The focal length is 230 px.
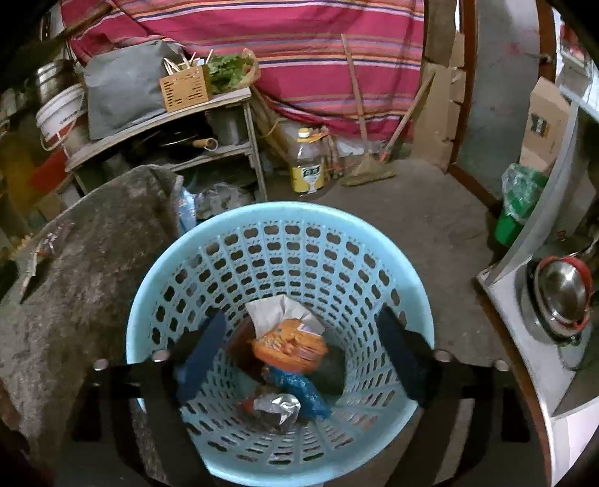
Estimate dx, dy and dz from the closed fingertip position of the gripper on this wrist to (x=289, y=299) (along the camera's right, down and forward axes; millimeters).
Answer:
(-16, 39, 193)

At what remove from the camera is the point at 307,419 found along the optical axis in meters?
0.230

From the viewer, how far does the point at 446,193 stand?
3.584 ft

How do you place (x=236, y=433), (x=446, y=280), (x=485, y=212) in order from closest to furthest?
(x=236, y=433)
(x=446, y=280)
(x=485, y=212)

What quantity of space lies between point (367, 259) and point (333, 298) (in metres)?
0.099

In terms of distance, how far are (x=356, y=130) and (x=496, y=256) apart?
0.978 metres

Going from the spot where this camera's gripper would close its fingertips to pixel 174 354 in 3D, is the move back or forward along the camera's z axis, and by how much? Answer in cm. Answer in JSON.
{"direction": "back", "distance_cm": 5.9}

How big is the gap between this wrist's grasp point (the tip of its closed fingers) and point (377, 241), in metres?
0.110

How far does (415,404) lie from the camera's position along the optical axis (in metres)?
0.105

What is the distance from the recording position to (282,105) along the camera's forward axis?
97.9 centimetres

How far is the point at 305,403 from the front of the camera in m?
0.229

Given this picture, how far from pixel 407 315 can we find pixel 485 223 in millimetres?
1177

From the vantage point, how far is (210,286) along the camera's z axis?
0.842 feet

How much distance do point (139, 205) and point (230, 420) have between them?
1.069 feet

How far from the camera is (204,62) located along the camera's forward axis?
52.1cm

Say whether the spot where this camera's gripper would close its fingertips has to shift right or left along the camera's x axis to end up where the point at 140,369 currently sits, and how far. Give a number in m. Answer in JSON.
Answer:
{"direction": "left", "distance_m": 0.058}

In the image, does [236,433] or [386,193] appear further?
[386,193]

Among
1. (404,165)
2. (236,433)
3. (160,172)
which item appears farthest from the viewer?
(404,165)

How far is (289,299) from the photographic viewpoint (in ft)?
1.061

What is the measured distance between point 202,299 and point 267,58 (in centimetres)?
106.1

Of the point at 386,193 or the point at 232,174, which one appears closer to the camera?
the point at 232,174

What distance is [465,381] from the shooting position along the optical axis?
53 millimetres

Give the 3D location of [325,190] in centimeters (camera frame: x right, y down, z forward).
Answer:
(12.5, -27.7, 111.9)

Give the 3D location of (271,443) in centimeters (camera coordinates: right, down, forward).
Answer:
(-2.8, 19.2, 16.2)

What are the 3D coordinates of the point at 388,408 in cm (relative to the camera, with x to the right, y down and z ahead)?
(6.1, 11.3, 12.2)

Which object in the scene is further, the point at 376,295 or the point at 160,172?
the point at 160,172

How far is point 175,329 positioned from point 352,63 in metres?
1.262
